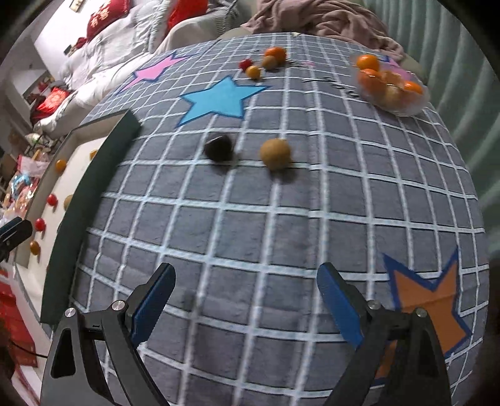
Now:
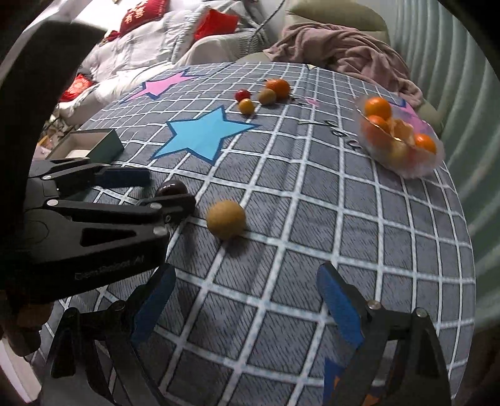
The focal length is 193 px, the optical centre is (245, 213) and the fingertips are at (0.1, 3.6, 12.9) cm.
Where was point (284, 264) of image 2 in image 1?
[331, 182]
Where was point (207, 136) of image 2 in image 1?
[227, 99]
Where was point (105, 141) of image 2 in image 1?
[123, 121]
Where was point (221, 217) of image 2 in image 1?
[274, 150]
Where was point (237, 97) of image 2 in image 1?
[242, 66]
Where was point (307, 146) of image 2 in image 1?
[317, 97]
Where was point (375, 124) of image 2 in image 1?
[370, 74]
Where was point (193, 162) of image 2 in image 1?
[224, 120]
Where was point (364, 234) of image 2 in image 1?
[381, 157]
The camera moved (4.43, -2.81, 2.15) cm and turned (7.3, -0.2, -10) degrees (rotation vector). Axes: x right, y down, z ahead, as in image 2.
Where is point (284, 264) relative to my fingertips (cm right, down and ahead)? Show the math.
In image 1: (331, 182)
Lens distortion: too large to triangulate
Depth by eye ≈ 12.2 cm
Right of the camera ≈ 2.6 cm
Down from the camera ≈ 3.4 cm
Offset = (right, down, depth) − fingertips = (2.6, 3.4, 12.2) − (0.1, 3.6, 12.9) = (2.5, -0.2, -0.7) cm
Between the fingers? maybe
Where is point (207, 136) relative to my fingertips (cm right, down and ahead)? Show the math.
In image 1: (227, 99)
Lens distortion: significant, but it mostly cancels in the depth
Without the rotation = (227, 99) rotated by (-7.3, 0.2, 10) degrees = (246, 129)
Parallax in x = 246 − 207 = 39 px
Pixels from centre = 246 − 245 = 1 px
Depth = (focal length × move right − pixels from centre × move ahead) / parallax = (193 × 4.43 − 1 × 2.15) / 39 = (854.99 − 2.15) / 39 = 852.84 / 39 = 21.9 cm
Right of the camera ≈ -4.6 cm
Down from the camera ≈ -9.4 cm
Offset = (right, down, depth) − fingertips = (-4.6, -9.4, 21.9) − (0.1, 3.6, 12.9) = (-4.7, -13.0, 9.0) cm
Between the fingers? no
